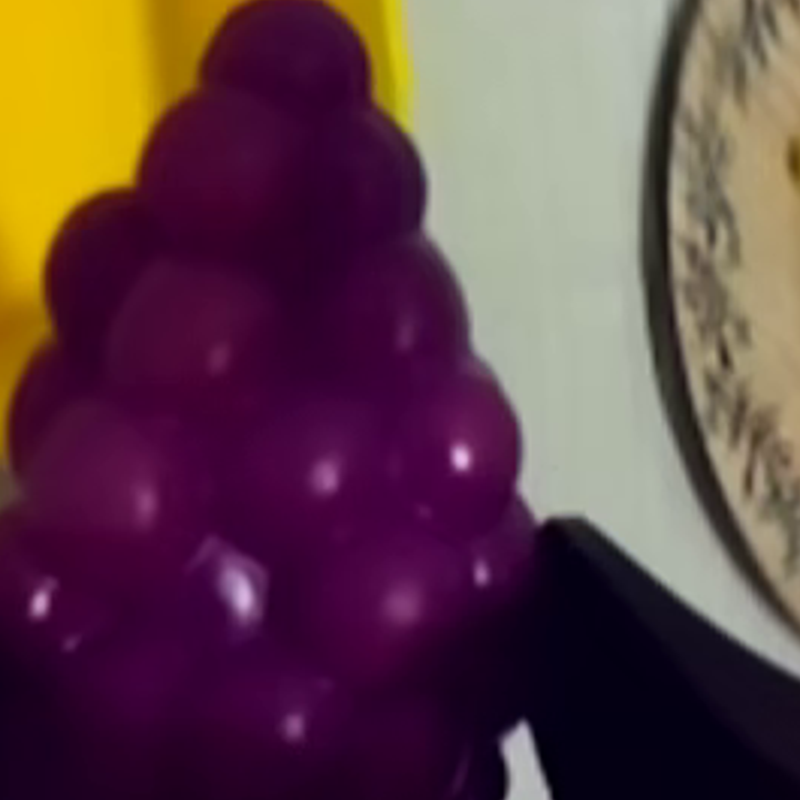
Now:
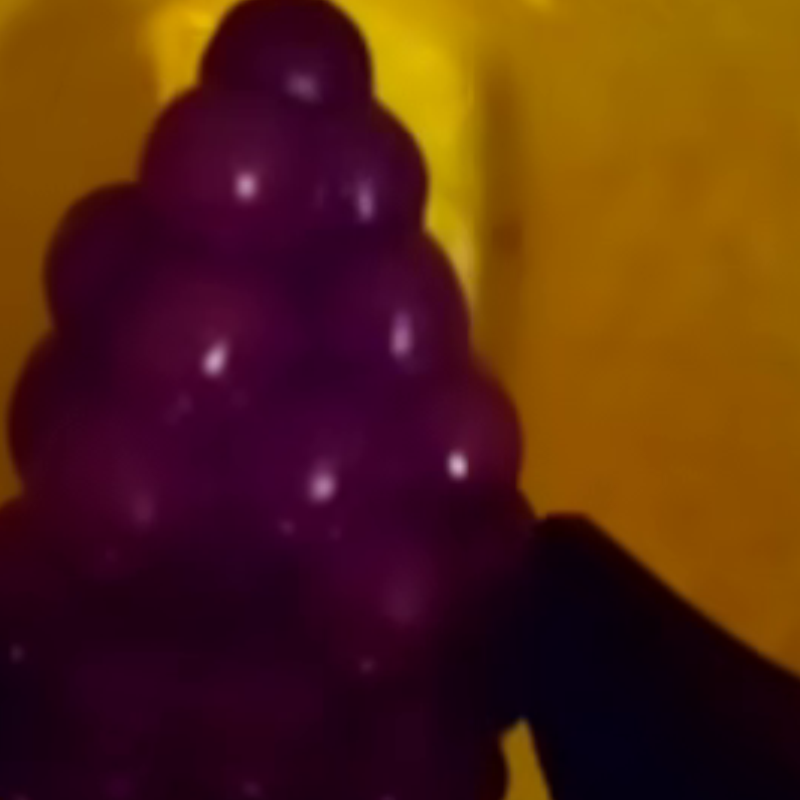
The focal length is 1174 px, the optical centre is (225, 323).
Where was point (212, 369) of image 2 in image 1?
moved
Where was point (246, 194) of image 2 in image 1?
moved
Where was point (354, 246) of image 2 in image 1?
on the gripper
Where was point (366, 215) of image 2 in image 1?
on the gripper
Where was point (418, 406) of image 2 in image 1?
on the gripper
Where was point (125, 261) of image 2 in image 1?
on the gripper
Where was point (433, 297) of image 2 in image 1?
on the gripper
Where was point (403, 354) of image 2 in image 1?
on the gripper
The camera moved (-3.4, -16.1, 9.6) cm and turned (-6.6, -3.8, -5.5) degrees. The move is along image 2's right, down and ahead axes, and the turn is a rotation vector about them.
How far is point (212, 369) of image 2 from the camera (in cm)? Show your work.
In image 1: it moved, so can't triangulate
Depth ~ 10.9 cm
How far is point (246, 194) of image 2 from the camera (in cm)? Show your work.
In image 1: it moved, so can't triangulate
Depth ~ 11.4 cm
